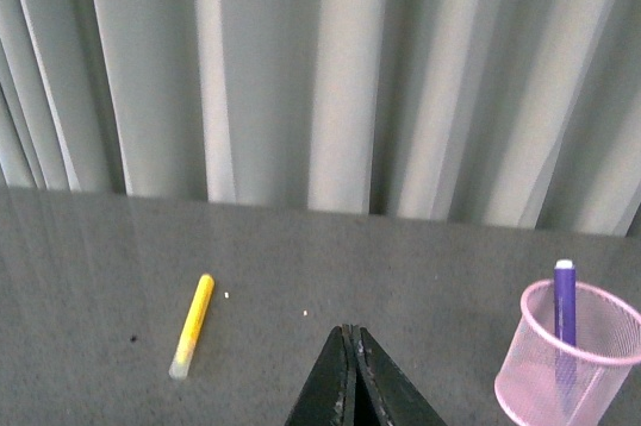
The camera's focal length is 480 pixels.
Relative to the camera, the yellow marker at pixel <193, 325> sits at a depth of 44.4 centimetres.
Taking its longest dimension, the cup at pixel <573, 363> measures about 12.6 centimetres.
